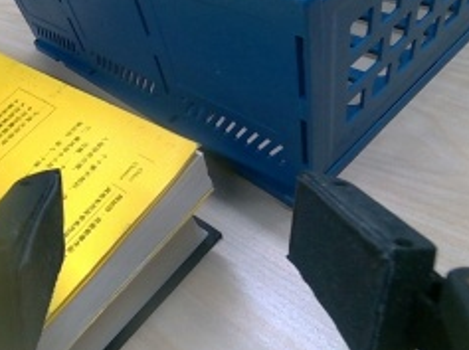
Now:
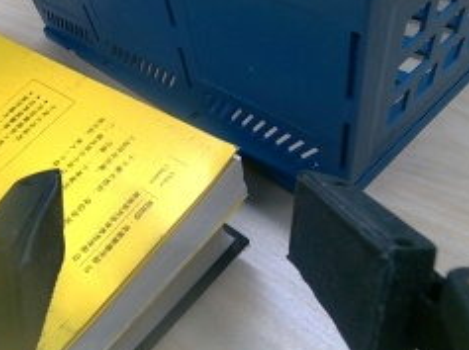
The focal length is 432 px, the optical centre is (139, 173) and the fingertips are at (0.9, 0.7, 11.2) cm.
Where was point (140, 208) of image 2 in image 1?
[111, 202]
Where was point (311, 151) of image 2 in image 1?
[277, 148]
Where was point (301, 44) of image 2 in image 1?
[257, 48]
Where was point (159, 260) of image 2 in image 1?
[127, 248]
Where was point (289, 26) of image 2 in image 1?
[245, 33]
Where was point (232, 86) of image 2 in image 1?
[204, 89]
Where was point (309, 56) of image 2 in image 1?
[265, 59]
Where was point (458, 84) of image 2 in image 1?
[417, 83]
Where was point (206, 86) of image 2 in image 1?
[182, 90]
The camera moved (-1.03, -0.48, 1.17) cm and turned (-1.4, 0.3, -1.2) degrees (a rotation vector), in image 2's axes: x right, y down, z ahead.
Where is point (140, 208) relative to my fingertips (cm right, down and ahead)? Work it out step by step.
Match in image 1: (111, 202)
Lens distortion: small
With the camera's turn undone = (111, 202) rotated by (1.4, -0.3, 1.2) degrees = (108, 191)
Shift in x = 108 - 140 = -32 px
Pixels from centre = 108 - 139 = -31 px
Depth = (focal length * move right - pixels from centre * move ahead) / shift = (432 * (-1.03) - (-31) * 1.17) / (-32) = (-444.96 - (-36.27)) / (-32) = -408.69 / (-32) = 12.8 cm
Right of the camera = (x - centre x) * depth / focal length = (140 - 139) * 12.8 / 432 = 0.0 cm
Down from the camera = (y - centre y) * depth / focal length = (208 - 173) * 12.8 / 432 = 1.0 cm
From the fingertips = (right, down, depth) - fingertips = (0.0, 1.0, 12.8) - (0.9, 0.7, 11.2) = (-0.9, 0.3, 1.6) cm
Between the fingers? maybe
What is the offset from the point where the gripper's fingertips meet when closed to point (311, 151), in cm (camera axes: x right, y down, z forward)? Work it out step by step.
Match in image 1: (277, 148)
Lens distortion: small
With the camera's turn undone = (277, 148) rotated by (1.4, -0.3, 1.2) degrees = (275, 140)
Shift in x = 275 - 311 = -36 px
Pixels from centre = 275 - 139 = 136 px
Depth = (focal length * move right - pixels from centre * move ahead) / shift = (432 * (-1.03) - 136 * 1.17) / (-36) = (-444.96 - 159.12) / (-36) = -604.08 / (-36) = 16.8 cm
Right of the camera = (x - centre x) * depth / focal length = (311 - 139) * 16.8 / 432 = 6.7 cm
Down from the camera = (y - centre y) * depth / focal length = (151 - 173) * 16.8 / 432 = -0.9 cm
From the fingertips = (right, down, depth) - fingertips = (6.7, -0.9, 16.8) - (0.9, 0.7, 11.2) = (5.8, -1.6, 5.6) cm
Between the fingers? no
